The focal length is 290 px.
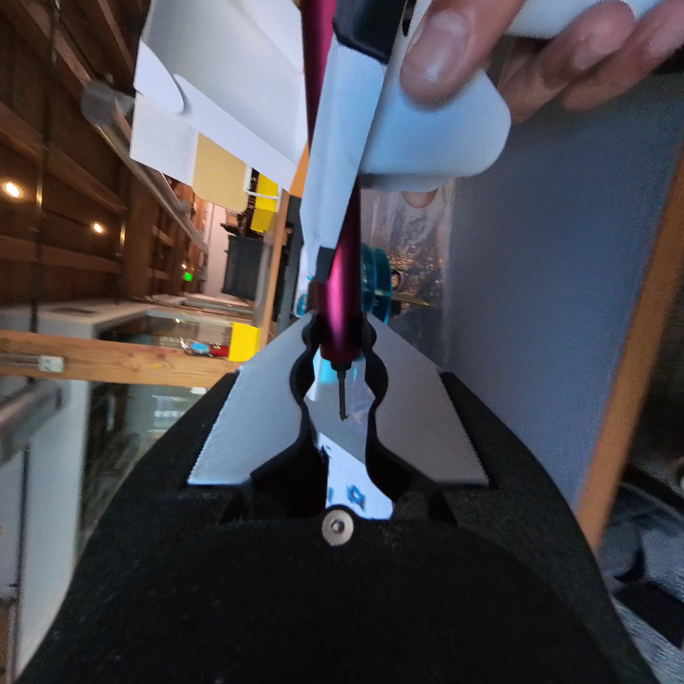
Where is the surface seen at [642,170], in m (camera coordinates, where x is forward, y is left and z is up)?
(0.138, -0.145, 0.083)

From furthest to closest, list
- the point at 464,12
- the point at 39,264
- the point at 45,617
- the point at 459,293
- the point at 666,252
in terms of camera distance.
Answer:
1. the point at 45,617
2. the point at 39,264
3. the point at 459,293
4. the point at 666,252
5. the point at 464,12

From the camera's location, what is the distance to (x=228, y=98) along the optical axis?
547 mm

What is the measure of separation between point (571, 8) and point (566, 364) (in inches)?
5.72

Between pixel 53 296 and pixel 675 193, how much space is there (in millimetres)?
6350

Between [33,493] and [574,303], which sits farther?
[33,493]

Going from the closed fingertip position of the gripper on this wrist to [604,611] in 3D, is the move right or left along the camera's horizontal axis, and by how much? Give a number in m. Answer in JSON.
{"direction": "right", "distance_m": 0.041}

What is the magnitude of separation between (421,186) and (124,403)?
17.489 ft

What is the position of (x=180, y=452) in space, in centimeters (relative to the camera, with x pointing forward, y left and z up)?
(6.9, 3.9, -2.7)

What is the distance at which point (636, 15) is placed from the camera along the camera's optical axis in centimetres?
9.1

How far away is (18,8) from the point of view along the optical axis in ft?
9.342

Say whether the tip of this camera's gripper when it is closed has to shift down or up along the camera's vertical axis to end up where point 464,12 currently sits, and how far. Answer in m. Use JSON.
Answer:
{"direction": "up", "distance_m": 0.067}

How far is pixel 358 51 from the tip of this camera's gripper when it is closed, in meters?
0.100

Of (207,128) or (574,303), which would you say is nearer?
(574,303)

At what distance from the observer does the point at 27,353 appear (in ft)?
7.006

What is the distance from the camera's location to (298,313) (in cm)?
65.0

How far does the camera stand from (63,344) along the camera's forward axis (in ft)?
7.260

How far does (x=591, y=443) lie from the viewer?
14.3 cm

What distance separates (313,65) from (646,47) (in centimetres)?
10.8

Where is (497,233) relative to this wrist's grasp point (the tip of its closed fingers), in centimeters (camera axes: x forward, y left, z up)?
(5.7, -11.3, 6.5)

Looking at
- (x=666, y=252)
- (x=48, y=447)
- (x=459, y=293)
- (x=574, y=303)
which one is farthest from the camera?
(x=48, y=447)

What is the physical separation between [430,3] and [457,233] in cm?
18.9

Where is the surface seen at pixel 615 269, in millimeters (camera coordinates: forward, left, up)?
(143, -136, 36)

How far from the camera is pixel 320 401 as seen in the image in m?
0.516

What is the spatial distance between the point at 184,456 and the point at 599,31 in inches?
6.70

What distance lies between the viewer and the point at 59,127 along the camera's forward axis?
399.3 centimetres

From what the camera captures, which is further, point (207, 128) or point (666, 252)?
point (207, 128)
